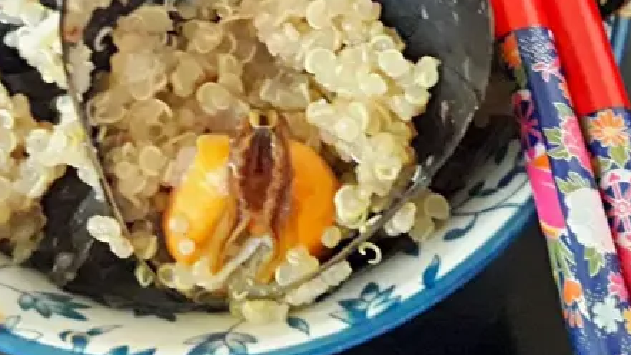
The mussel seen at (261, 151) — depth?
0.238 meters
Distance from camera to the bowl of quinoa seen at (158, 106): does it exceed 0.2 meters? True or false?
true
Measure how far the bowl of quinoa seen at (158, 106) and the mussel seen at (261, 151) are from each other.
0.021 meters
